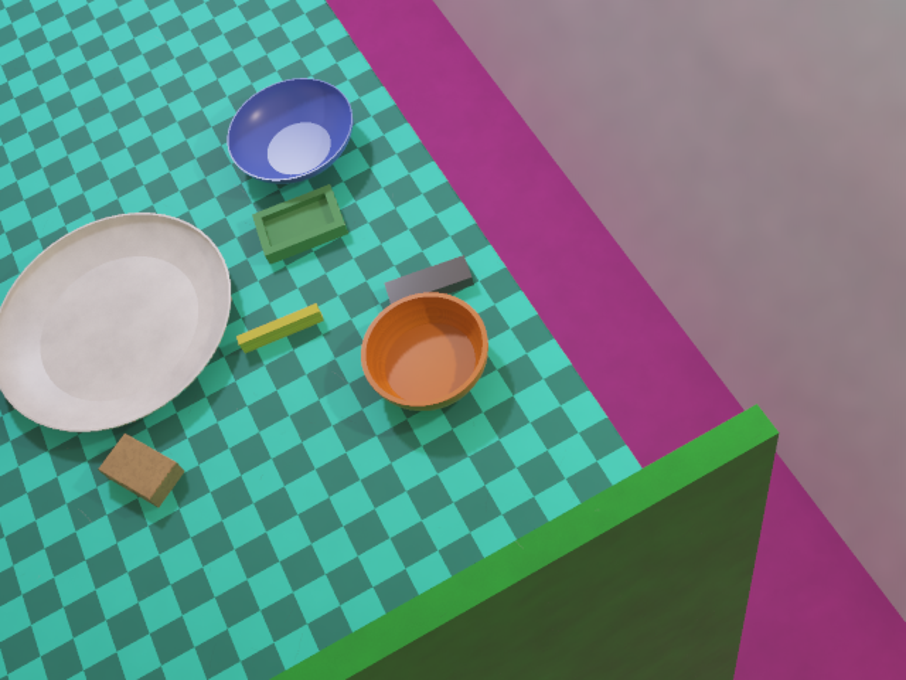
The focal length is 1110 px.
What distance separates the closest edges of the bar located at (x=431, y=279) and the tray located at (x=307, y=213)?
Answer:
roughly 0.08 metres
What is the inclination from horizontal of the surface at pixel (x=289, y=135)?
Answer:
roughly 1°
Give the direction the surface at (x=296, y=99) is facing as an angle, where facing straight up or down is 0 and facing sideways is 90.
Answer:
roughly 43°
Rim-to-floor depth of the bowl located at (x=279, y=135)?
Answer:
roughly 0.03 metres
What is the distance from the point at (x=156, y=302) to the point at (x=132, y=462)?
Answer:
roughly 0.18 metres
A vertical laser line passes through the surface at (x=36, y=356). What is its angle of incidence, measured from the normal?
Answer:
roughly 13°
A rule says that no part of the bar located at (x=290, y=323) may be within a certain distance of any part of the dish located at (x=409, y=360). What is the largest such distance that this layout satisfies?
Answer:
roughly 0.06 metres
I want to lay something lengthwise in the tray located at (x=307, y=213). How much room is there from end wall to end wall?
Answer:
roughly 0.07 metres
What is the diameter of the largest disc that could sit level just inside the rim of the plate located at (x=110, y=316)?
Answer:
roughly 0.24 metres
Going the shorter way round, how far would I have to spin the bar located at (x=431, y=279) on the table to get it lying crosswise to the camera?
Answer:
roughly 17°
